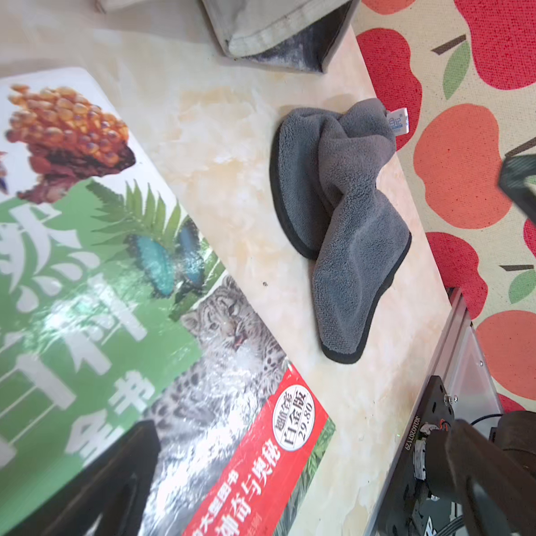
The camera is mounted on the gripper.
Operator: Find the left/right offset of the book relative to the tips of the gripper. Reply in plain English.
Robot: Compared with the fingertips, the book sits off to the side by 9.5 centimeters left.
Operator: Measure the sideways offset of the grey cloth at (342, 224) from the jaws. Reply in plain English.
Robot: For the fingers to line up with the grey cloth, the hand should shift 3.3 centimeters right.
Operator: How far forward until the jaws are level with the grey cloth? Reply in plain English.
Robot: For the fingertips to be even with the grey cloth, the arm must advance 17.2 centimeters.
